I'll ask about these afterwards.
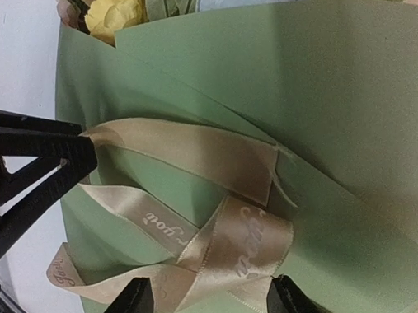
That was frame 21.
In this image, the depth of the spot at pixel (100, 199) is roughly 7 inches.
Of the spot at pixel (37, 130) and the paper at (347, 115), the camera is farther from the spot at pixel (37, 130).
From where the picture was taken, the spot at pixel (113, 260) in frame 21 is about 7 inches away.
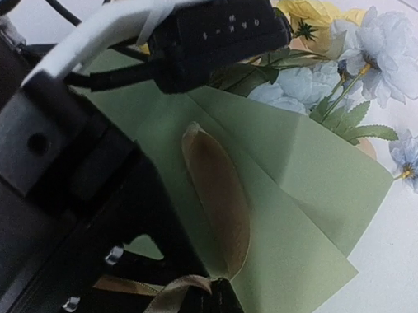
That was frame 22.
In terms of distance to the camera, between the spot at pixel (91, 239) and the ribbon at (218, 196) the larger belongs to the ribbon at (218, 196).
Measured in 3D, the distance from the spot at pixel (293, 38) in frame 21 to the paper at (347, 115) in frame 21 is 1 inch.
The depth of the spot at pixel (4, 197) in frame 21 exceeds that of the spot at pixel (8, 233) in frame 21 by 2 inches.
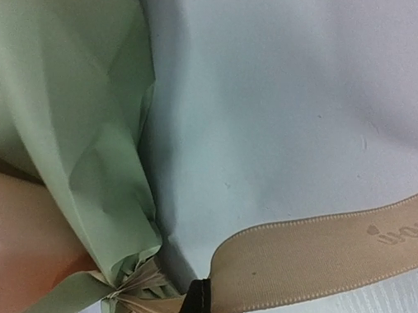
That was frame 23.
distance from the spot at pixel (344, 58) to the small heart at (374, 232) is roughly 3 inches
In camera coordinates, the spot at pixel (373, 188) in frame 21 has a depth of 3 inches.
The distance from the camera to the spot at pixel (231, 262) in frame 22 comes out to 6 inches.
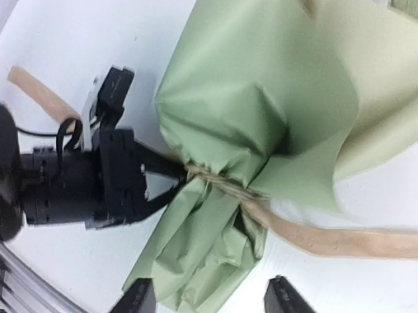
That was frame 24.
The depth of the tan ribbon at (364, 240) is 9 inches.
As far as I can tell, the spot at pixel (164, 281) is 8 inches from the camera.
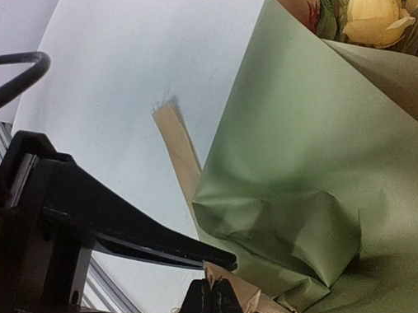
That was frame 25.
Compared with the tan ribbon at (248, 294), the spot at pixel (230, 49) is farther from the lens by 6 inches.
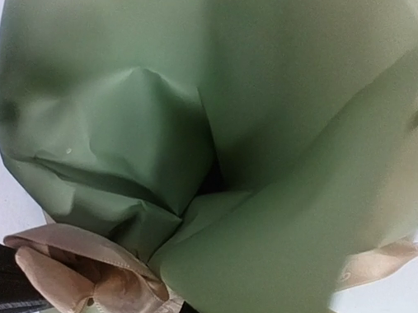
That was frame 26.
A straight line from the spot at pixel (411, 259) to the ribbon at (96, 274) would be 7 inches long.
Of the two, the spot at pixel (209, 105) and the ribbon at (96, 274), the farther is the spot at pixel (209, 105).
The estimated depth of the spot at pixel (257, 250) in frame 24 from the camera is 9 inches.
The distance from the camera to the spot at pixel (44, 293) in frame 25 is 3 inches.
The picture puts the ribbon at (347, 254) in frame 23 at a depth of 4 inches.
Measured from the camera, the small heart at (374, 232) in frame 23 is 4 inches away.
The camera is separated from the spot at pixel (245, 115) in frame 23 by 5 inches.
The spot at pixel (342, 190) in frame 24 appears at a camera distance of 9 inches.
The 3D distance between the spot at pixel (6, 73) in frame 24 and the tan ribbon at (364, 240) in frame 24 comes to 22 inches.
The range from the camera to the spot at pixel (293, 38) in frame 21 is 3 inches.
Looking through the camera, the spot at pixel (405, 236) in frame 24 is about 9 inches away.
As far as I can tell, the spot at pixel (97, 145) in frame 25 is 13 inches from the camera.
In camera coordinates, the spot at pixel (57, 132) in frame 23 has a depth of 4 inches.
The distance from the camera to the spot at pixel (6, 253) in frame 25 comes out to 3 inches.
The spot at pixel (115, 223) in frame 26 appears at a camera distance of 4 inches.
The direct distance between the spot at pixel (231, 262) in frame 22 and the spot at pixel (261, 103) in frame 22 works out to 4 inches.
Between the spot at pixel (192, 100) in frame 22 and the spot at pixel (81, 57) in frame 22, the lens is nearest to the spot at pixel (81, 57) in frame 22.
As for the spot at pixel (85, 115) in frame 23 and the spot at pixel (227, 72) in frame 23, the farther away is the spot at pixel (227, 72) in frame 23.
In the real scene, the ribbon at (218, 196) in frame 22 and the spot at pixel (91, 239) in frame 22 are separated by 4 inches, point to point.
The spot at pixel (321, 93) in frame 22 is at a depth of 8 inches.
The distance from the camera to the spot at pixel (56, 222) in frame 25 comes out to 4 inches.
